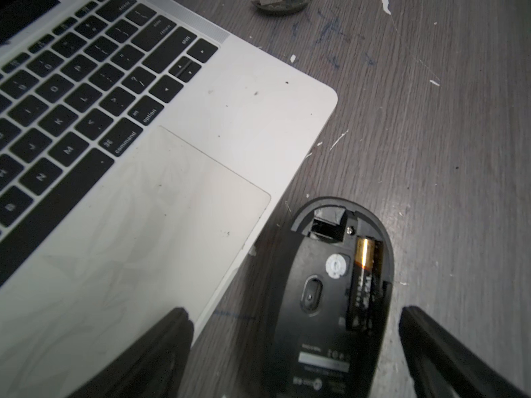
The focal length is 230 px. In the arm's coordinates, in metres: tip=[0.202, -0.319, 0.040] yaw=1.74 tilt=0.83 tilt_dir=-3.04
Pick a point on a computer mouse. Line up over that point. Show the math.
Computer mouse: at (329, 295)
Where the gripper would land: (291, 320)
Offset right in the picture ≈ 0.017 m
Offset up in the picture ≈ 0.009 m
Picture right, in the arm's axes = (cos(yaw), sin(yaw)) = (cos(1.74), sin(1.74)) = (-0.168, 0.986)
Picture up, in the arm's axes = (-sin(yaw), cos(yaw)) = (-0.986, -0.168)
Move = offset right × picture right + offset up × picture up = 0.017 × (-0.168, 0.986) + 0.009 × (-0.986, -0.168) = (-0.012, 0.015) m
Goal = tip + move = (0.202, -0.319) + (-0.012, 0.015) = (0.190, -0.304) m
Distance to move = √((-0.012)² + 0.015²) = 0.019 m
Lined up to begin with (within 0.02 m)? 0.019 < 0.02, so yes
